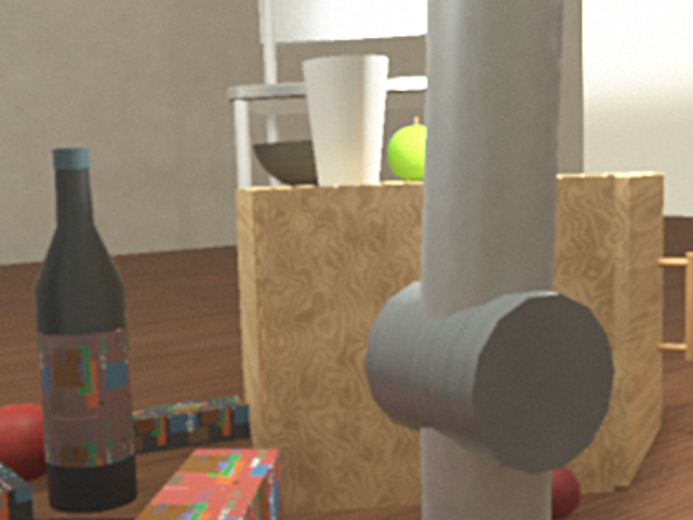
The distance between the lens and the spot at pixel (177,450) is 93.7 centimeters.
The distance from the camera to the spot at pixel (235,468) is 63.8 centimeters.
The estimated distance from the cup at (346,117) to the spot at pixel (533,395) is 33.7 centimeters.
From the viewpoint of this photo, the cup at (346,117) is 77.5 centimeters away.
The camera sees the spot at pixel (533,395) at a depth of 51.6 centimeters.
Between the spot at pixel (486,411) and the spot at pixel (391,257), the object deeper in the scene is the spot at pixel (391,257).
